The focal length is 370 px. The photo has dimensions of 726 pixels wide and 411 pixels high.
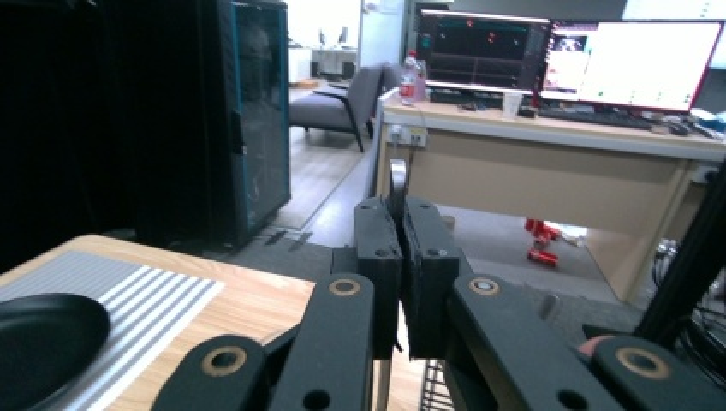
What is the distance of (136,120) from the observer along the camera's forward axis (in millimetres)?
1438

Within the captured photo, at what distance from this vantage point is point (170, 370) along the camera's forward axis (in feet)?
1.410

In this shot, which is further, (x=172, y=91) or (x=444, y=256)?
(x=172, y=91)

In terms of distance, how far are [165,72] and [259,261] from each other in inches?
35.24

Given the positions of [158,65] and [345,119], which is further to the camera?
[345,119]

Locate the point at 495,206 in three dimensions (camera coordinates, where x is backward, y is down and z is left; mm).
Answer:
(-1624, 0, -590)

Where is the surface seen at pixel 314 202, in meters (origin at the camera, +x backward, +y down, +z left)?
(-2.409, -0.023, 0.302)

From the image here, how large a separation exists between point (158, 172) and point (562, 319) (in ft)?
5.803

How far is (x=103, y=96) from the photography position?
1.382 m

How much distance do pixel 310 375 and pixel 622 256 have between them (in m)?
2.068

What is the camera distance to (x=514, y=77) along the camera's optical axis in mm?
1813

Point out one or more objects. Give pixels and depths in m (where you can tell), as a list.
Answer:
- black glass-fronted cabinet (252, 112)
- grey armchair (341, 98): 3.288 m

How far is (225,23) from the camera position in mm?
1370

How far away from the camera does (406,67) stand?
1.648 meters

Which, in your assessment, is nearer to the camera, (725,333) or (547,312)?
(547,312)

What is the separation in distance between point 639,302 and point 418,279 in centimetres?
202.5

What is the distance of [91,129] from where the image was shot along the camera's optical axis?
1366 mm

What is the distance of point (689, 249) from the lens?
1.109 m
